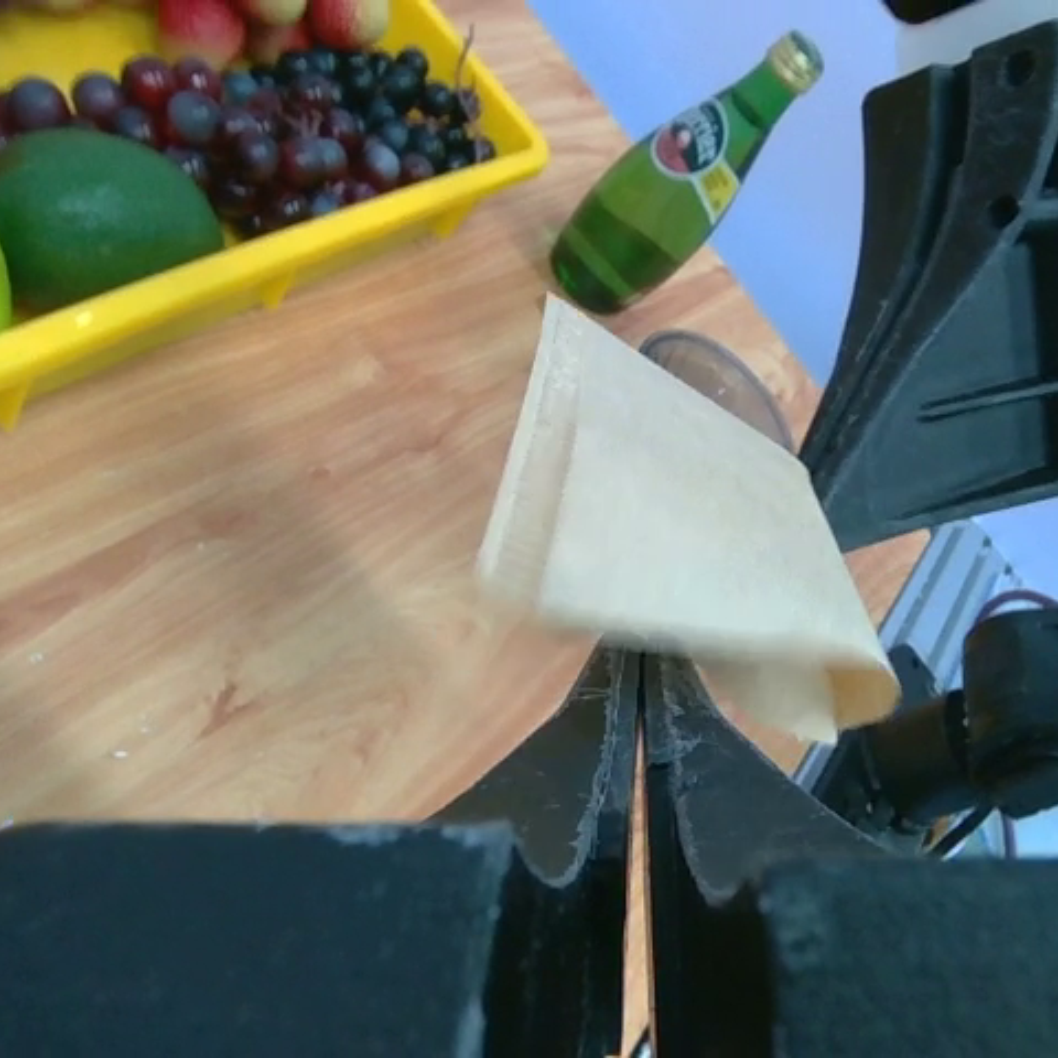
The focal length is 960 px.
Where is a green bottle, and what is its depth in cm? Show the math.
Position in the image: (640, 225)
Edges: (653, 133), (727, 206)
Span in pixels = sqrt((727 - 653)^2 + (206 - 133)^2) = 104 px
Physical span ≈ 5.5 cm
Distance = focal length * physical span / span in pixels = 960 * 5.5 / 104 = 50.8 cm
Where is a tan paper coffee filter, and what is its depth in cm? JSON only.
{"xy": [660, 545], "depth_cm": 13.6}
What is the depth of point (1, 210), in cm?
30.5
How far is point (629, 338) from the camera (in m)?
0.592
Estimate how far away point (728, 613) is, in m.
0.134
